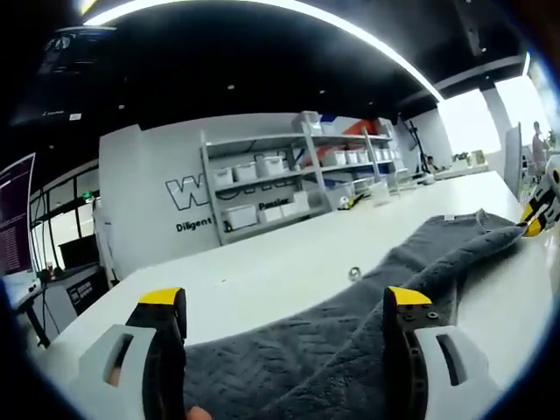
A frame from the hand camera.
[INFO] the spot at (238, 215) depth beyond the spot at (411, 245): 201.2 centimeters.
[INFO] Euclidean distance the white table near (263, 276) to the dark grey towel near (350, 328): 27.2 centimeters.
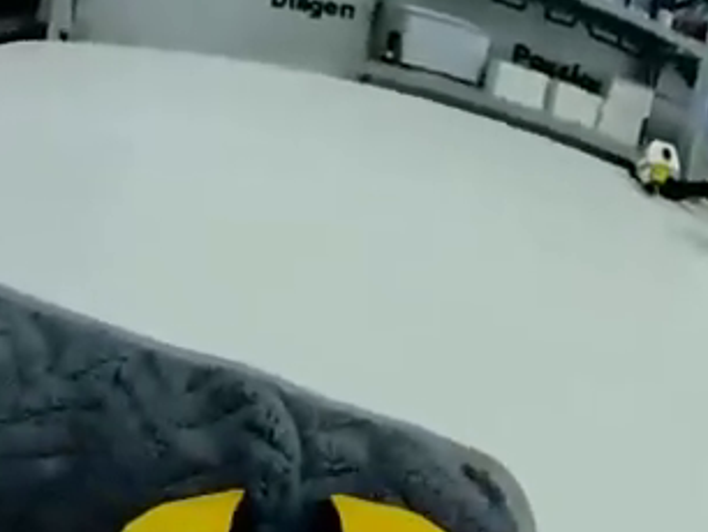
[INFO] the white table near (433, 253) depth beyond the spot at (288, 264): 5.1 centimeters.
[INFO] Euclidean distance the spot at (96, 170) to the white table near (433, 253): 22.0 centimeters.
